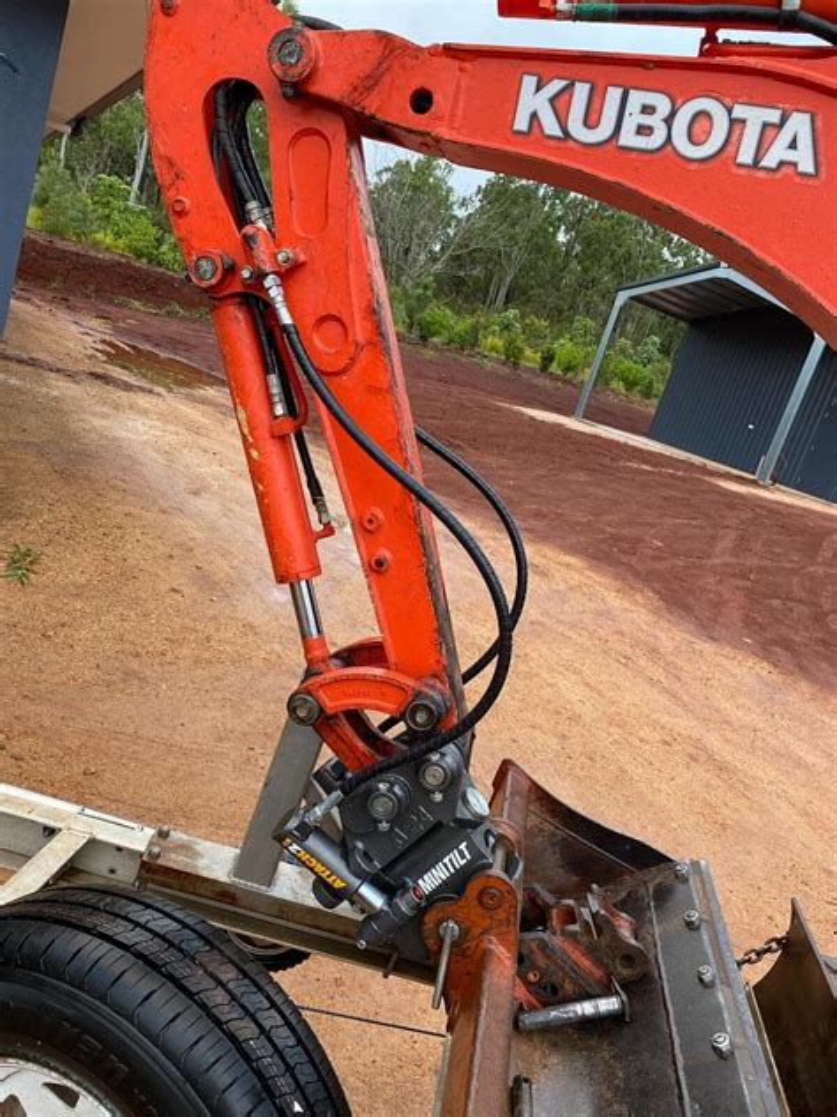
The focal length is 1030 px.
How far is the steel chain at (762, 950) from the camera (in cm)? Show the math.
Endpoints: (736, 963), (787, 939)
Actual span ≈ 15.1 cm
Apparent span = √((787 − 736)² + (963 − 939)²) = 56 px
Depth = focal length × actual span / apparent span = 1030 × 15.1 / 56 = 277.7 cm
